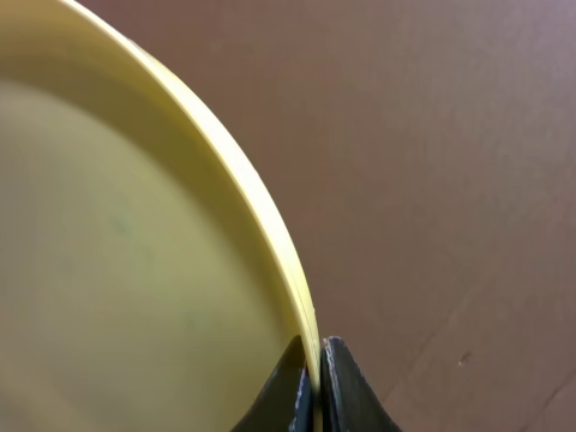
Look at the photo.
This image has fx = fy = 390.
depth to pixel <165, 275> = 123 millimeters
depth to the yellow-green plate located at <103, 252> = 129 millimeters
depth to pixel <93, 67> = 104 millimeters
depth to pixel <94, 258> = 130 millimeters
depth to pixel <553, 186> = 376 millimeters
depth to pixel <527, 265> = 398 millimeters
